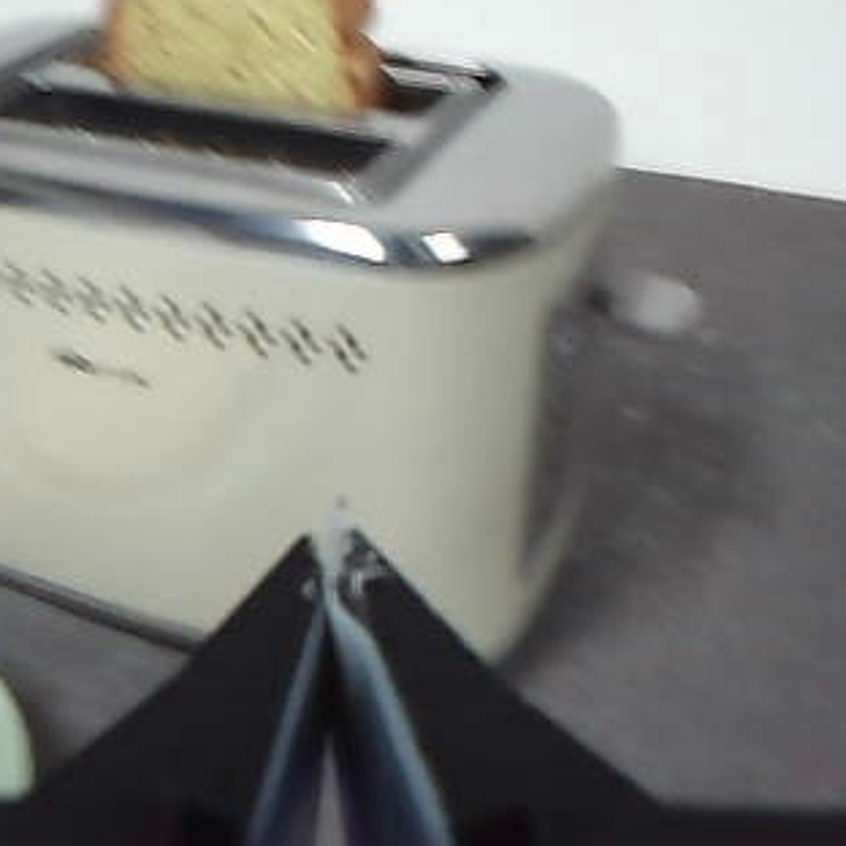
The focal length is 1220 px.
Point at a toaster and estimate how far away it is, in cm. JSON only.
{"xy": [169, 332], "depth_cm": 35.2}
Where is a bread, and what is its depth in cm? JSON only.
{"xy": [231, 20], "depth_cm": 40.9}
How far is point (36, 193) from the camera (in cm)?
35.2
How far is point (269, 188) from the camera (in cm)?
34.2
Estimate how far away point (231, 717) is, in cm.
9.0
